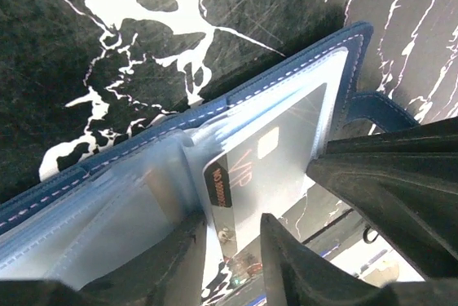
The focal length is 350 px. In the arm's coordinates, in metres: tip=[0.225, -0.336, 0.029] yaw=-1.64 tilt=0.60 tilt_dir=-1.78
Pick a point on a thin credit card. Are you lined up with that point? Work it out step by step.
Thin credit card: pixel (256, 173)
Spot straight below the gripper: (228, 214)
Offset right in the picture: about 0.014 m
Offset up in the picture: about 0.017 m
Picture right, in the arm's axes = (cos(yaw), sin(yaw)) = (cos(-1.64), sin(-1.64)) = (-0.069, -0.998)
Picture up, in the arm's axes = (-sin(yaw), cos(yaw)) = (0.998, -0.069)
Move = offset right * picture right + offset up * picture up = 0.014 * (-0.069, -0.998) + 0.017 * (0.998, -0.069) = (0.016, -0.015) m
New position = tip + move = (0.225, -0.336) + (0.016, -0.015) = (0.241, -0.351) m
Distance to move = sqrt(0.016^2 + (-0.015)^2) = 0.022 m
Lined up (within 0.02 m)? 0.022 >= 0.02, so no
